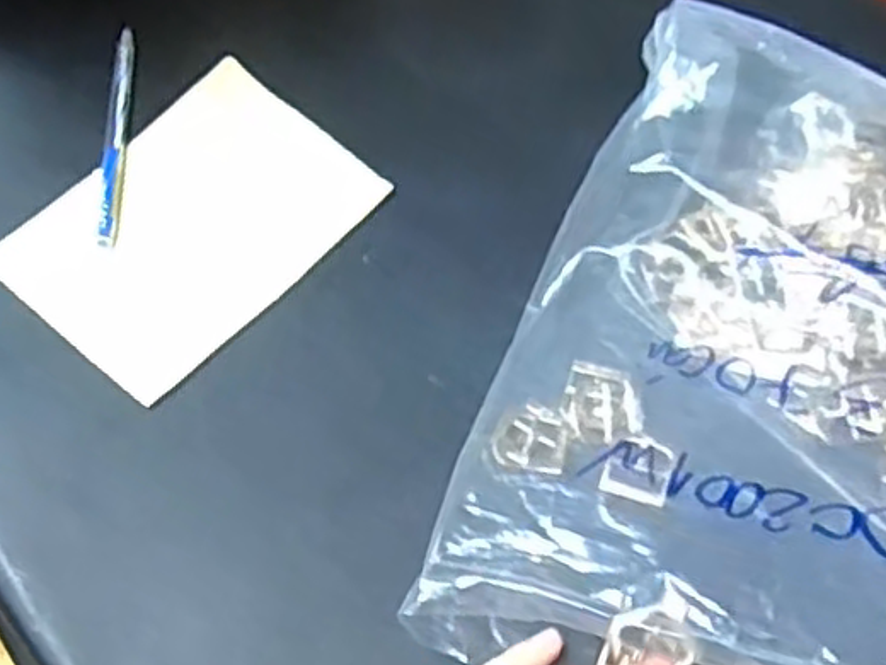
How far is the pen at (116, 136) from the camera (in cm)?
47.3
